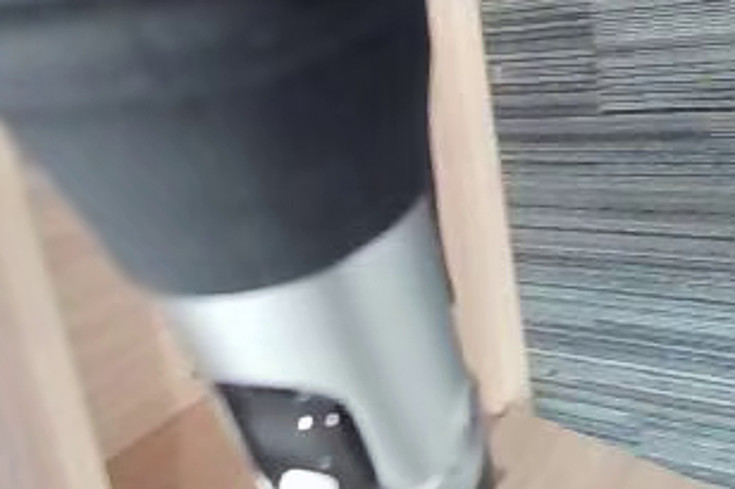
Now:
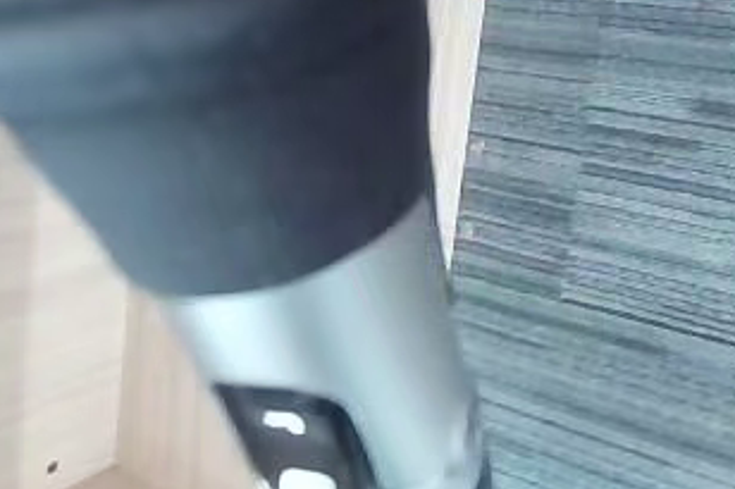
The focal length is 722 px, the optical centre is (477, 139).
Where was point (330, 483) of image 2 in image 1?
on the gripper
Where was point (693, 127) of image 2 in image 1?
out of view
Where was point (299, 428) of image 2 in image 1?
on the gripper
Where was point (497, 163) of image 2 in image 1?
out of view
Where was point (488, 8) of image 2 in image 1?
out of view
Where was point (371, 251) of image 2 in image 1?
on the gripper
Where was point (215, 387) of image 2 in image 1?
on the gripper
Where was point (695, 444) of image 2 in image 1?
out of view
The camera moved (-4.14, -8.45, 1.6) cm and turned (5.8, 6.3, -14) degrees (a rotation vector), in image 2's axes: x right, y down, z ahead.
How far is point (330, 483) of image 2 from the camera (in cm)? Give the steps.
In image 1: it moves with the camera, so can't triangulate
Estimated depth ≈ 6.7 cm
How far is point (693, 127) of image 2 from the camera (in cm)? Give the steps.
In image 1: out of view, so can't triangulate
Estimated depth ≈ 60.9 cm
